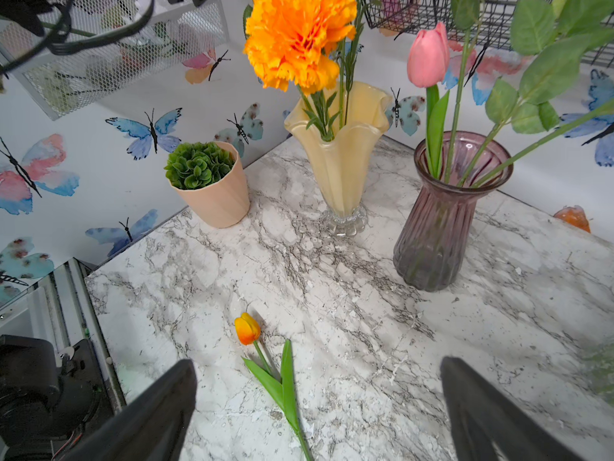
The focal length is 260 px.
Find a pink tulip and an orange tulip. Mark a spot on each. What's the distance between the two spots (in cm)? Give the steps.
Pink tulip: pixel (428, 56), depth ≈ 21.6 cm
Orange tulip: pixel (248, 327), depth ≈ 38.6 cm
Offset across the image ≈ 33.4 cm
Depth offset = 38.6 - 21.6 = 17.0 cm
Total distance = sqrt(offset across the image^2 + depth offset^2) = sqrt(33.4^2 + 17.0^2) = 37.5 cm
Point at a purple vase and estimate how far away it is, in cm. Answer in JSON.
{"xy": [439, 223], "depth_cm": 31.5}
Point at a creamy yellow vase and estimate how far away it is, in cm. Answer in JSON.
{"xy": [340, 160], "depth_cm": 34.5}
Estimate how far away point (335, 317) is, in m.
0.412
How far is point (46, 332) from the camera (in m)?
0.454
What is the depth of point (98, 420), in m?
0.356
